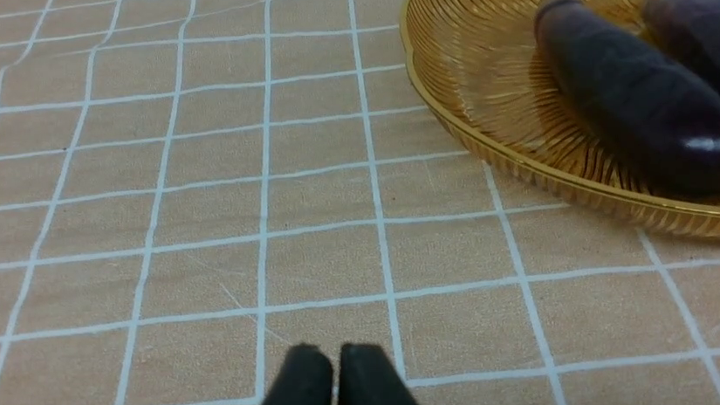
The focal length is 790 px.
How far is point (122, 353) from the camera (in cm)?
28.2
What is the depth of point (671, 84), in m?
0.29
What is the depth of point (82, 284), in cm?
31.1
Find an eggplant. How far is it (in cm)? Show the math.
Position in the image: (660, 119)
Edge pixels: (603, 143), (668, 58)
Size in the image = √((668 − 603)² + (143 − 58)²) = 107 px
Actual size ≈ 4.2 cm
Depth = focal length × actual size ÷ size in the image = 790 × 4.2 ÷ 107 = 31.0 cm
